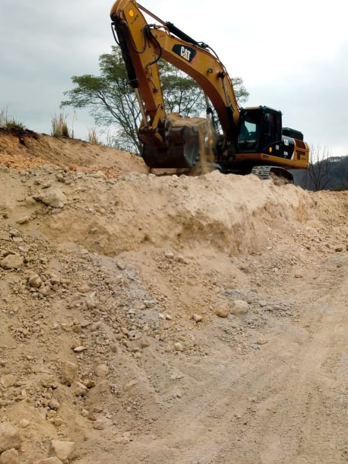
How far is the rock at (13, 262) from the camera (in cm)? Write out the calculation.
Edge pixels: (0, 261), (23, 261)
Physical size: about 24.6 cm
Size in the image = 23 - 0 = 23 px
Focal length: about 490 px
Distance = focal length * physical size / size in the image = 490 * 24.6 / 23 = 524.1 cm
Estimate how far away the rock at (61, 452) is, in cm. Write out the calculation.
Edge pixels: (50, 451), (75, 451)
Physical size: about 17.3 cm
Size in the image = 75 - 50 = 25 px
Distance = focal length * physical size / size in the image = 490 * 17.3 / 25 = 339.1 cm
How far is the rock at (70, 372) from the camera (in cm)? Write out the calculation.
Edge pixels: (68, 361), (68, 386)
Physical size: about 21.2 cm
Size in the image = 386 - 361 = 25 px
Distance = focal length * physical size / size in the image = 490 * 21.2 / 25 = 415.5 cm
